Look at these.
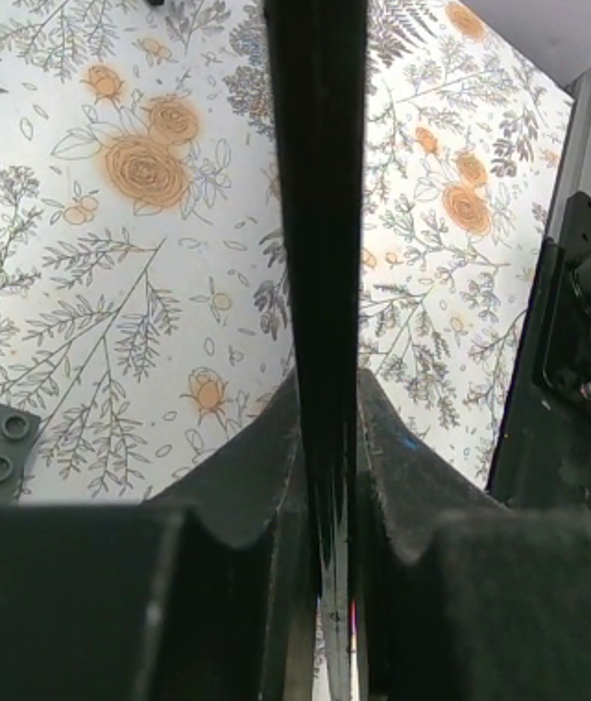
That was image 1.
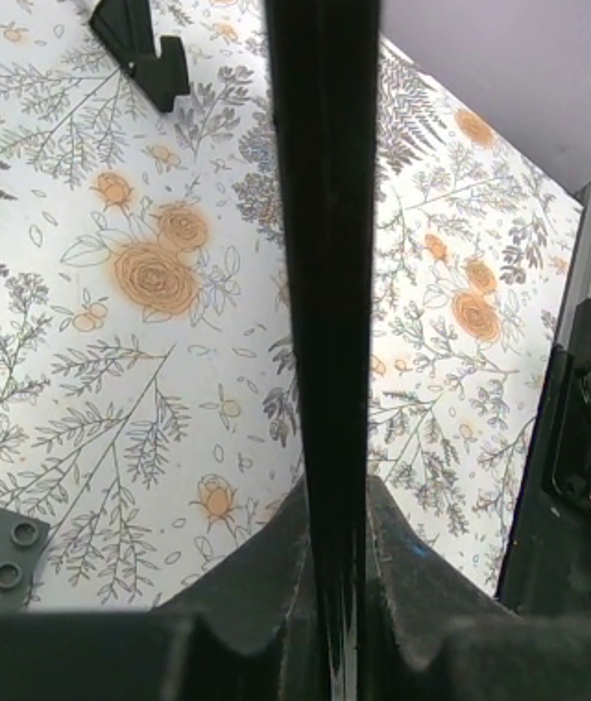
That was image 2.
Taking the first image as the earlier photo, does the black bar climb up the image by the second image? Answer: no
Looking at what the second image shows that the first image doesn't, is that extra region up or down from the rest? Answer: up
